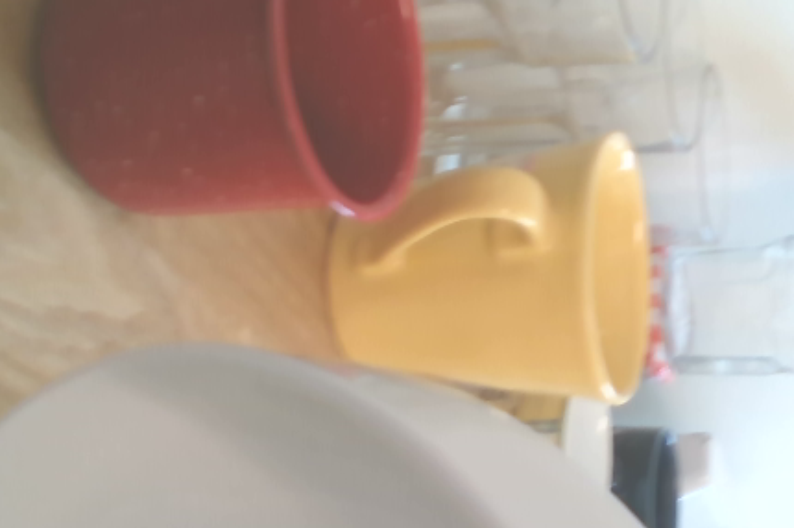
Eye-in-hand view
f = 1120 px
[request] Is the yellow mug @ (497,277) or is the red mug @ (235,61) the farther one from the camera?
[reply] The yellow mug
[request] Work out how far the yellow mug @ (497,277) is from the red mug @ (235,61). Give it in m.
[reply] 0.157 metres
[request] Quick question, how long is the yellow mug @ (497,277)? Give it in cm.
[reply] 13.9 centimetres
